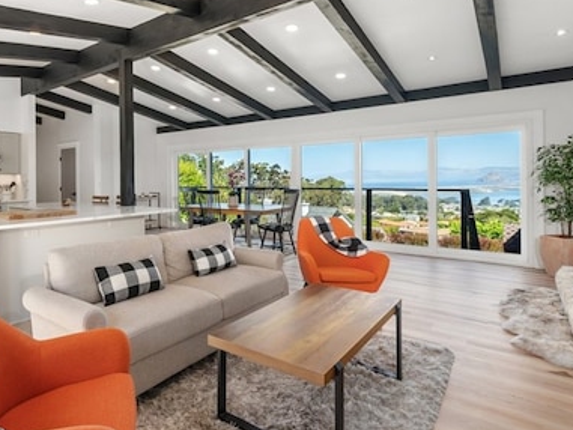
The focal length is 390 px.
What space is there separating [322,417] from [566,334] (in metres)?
2.25

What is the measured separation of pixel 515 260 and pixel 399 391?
172 inches

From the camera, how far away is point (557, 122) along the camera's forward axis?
571 centimetres

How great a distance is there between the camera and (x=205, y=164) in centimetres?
896

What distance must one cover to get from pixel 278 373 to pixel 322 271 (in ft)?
3.96

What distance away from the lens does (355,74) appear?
19.5 ft

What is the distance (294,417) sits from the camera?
210 cm

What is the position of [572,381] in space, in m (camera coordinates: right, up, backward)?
(1.68, -0.99, -2.74)

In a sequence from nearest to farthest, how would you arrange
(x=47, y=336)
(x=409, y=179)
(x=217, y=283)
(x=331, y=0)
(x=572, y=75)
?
(x=47, y=336)
(x=217, y=283)
(x=331, y=0)
(x=572, y=75)
(x=409, y=179)

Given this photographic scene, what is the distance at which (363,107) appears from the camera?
6.94 meters

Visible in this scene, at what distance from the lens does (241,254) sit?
3.51m

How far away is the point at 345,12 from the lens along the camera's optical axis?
3.93m

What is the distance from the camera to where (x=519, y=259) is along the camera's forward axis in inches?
238

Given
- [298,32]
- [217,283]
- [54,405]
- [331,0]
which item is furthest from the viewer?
[298,32]

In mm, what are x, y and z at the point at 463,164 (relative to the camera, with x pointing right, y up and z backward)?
(2554, 768, -6383)

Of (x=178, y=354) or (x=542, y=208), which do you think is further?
(x=542, y=208)

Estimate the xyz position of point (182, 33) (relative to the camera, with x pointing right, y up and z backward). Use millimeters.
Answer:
(-1069, 1841, -3818)

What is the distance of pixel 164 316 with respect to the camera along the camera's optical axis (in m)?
2.22

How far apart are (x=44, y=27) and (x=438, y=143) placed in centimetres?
559

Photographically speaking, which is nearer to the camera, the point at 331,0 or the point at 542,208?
the point at 331,0

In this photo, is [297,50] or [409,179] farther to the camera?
[409,179]

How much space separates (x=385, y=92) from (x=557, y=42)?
2245 mm

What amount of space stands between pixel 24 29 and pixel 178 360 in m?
3.45
